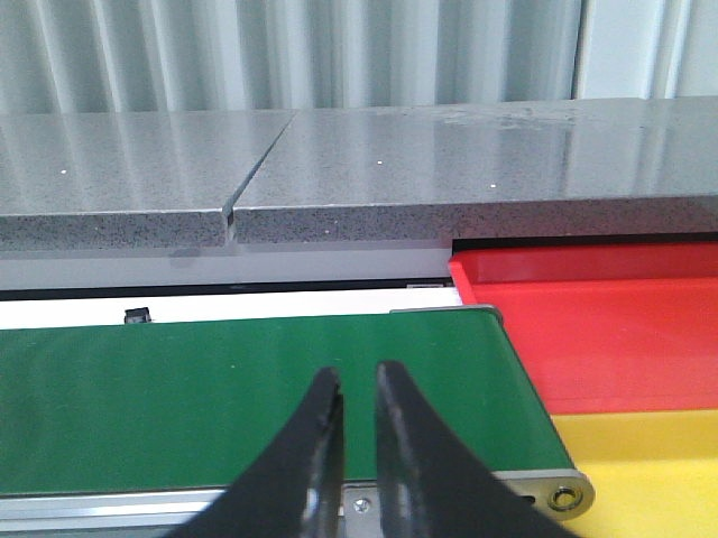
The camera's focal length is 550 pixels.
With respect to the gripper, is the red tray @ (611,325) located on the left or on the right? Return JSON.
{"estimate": "right"}
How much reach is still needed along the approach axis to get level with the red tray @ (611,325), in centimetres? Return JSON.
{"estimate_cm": 32.2}
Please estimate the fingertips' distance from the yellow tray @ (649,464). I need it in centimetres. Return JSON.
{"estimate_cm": 29.1}
